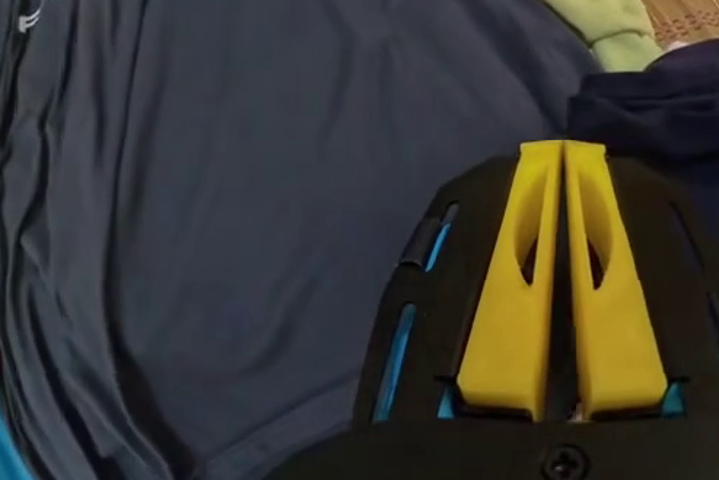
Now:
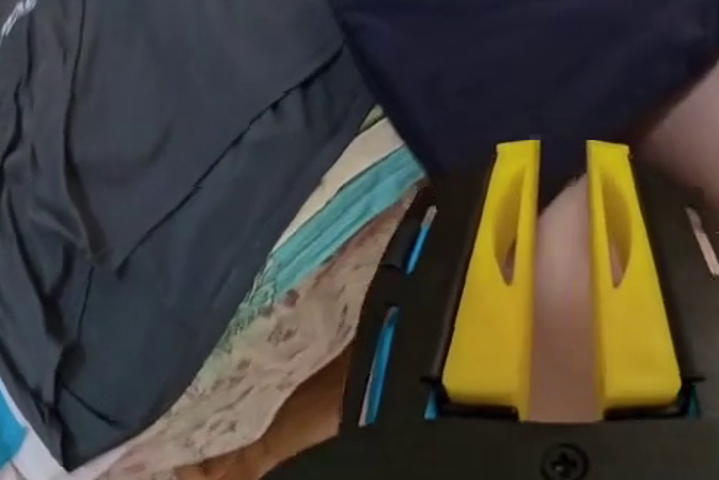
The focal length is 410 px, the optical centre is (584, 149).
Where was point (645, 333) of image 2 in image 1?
moved
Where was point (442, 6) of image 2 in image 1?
out of view
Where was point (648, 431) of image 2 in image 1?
on the gripper
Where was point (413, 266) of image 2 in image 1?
on the gripper
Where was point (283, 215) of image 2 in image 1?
out of view
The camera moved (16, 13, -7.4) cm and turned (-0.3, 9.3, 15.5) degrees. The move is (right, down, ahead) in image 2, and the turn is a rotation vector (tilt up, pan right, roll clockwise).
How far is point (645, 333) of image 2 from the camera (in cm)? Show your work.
Same point in image 1: it moved, so can't triangulate
Depth by eye ≈ 7.1 cm
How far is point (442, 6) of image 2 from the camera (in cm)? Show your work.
Same point in image 1: out of view, so can't triangulate
Depth by eye ≈ 28.7 cm
